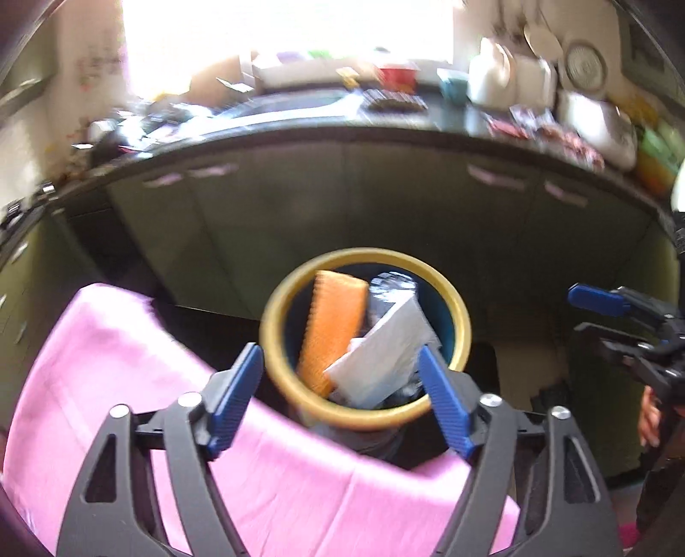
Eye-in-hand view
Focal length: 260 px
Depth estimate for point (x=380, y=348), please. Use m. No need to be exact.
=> 0.28
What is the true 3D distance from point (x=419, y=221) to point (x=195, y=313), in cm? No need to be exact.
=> 102
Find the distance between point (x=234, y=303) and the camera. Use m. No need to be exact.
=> 0.93
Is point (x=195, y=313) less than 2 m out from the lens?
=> Yes.
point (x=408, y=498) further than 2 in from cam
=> Yes.
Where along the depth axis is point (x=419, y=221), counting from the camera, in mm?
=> 541
